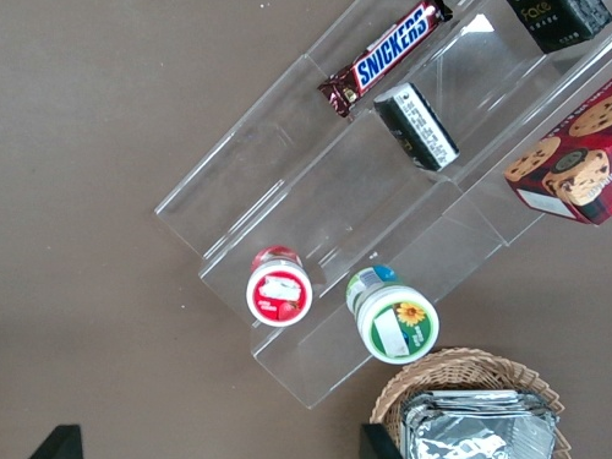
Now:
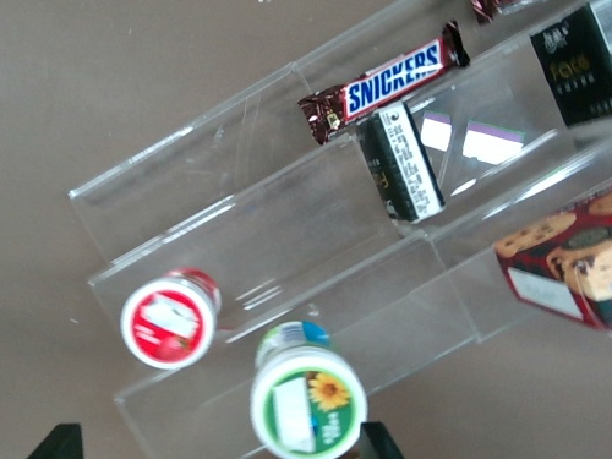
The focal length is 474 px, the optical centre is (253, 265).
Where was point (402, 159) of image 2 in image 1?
[418, 127]
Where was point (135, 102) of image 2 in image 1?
[183, 122]
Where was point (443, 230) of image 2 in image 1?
[462, 171]
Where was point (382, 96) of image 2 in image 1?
[386, 64]
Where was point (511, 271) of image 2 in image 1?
[519, 190]
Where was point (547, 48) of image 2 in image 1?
out of view
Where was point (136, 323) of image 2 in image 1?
[258, 300]
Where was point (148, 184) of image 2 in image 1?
[212, 185]
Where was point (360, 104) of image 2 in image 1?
[369, 77]
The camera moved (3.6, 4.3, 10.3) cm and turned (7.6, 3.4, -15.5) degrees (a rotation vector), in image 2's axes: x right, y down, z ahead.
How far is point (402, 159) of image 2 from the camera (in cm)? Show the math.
Same point in image 1: (418, 127)
Lens distortion: small
With the camera's turn undone = (418, 127) rotated by (-7.6, -3.4, 15.5) degrees = (405, 237)
Shift in y = 237 − 159 = 78 px
Pixels from centre = 237 − 265 = -28 px
Depth = (focal length × move down − pixels from centre × move ahead) ÷ shift = (474 × 4.3 − (-28) × 10.3) ÷ 78 = (2038.2 − (-288.4)) ÷ 78 = 2326.6 ÷ 78 = 29.8 cm
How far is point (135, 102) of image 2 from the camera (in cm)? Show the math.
Same point in image 1: (183, 122)
Lens distortion: small
With the camera's turn undone = (183, 122) rotated by (-7.6, -3.4, 15.5) degrees = (189, 170)
Shift in y = 170 − 102 = 68 px
Pixels from centre = 170 − 265 = -95 px
Depth = (focal length × move down − pixels from centre × move ahead) ÷ shift = (474 × 4.3 − (-95) × 10.3) ÷ 68 = (2038.2 − (-978.5)) ÷ 68 = 3016.7 ÷ 68 = 44.4 cm
